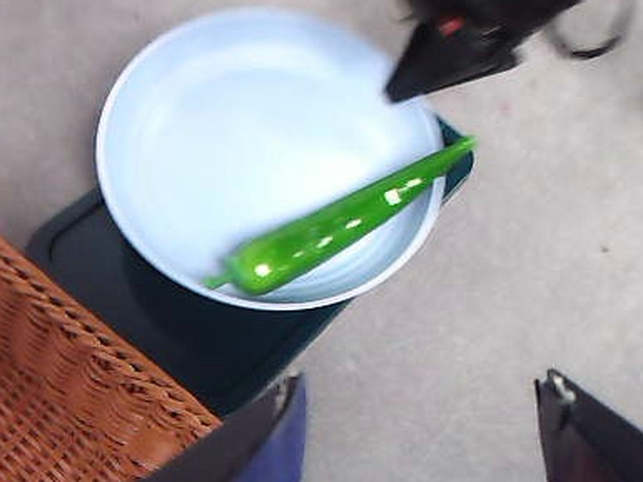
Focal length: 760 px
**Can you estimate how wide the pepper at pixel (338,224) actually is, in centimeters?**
2.9

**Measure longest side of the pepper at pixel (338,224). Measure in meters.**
0.175

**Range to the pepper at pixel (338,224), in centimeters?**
46.8

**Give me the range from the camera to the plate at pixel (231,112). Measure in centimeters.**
51.5

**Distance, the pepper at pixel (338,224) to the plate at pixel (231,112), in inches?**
4.7

